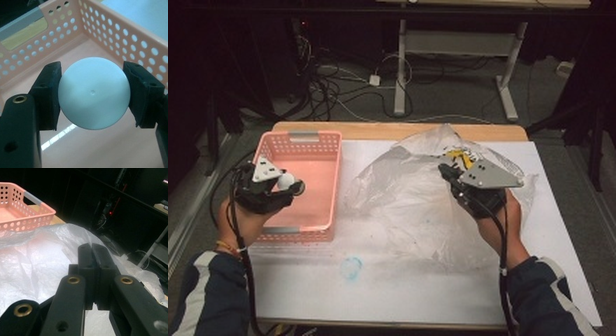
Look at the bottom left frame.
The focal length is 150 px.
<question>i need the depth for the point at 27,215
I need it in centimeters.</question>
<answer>46.6 cm</answer>
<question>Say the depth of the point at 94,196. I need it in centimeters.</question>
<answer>153.4 cm</answer>
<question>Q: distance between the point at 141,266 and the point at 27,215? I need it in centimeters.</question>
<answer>144.2 cm</answer>
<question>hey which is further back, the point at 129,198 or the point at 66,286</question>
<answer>The point at 129,198</answer>
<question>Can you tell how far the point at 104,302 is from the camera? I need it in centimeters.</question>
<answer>8.1 cm</answer>
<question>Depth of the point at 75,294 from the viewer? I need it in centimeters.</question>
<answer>6.2 cm</answer>
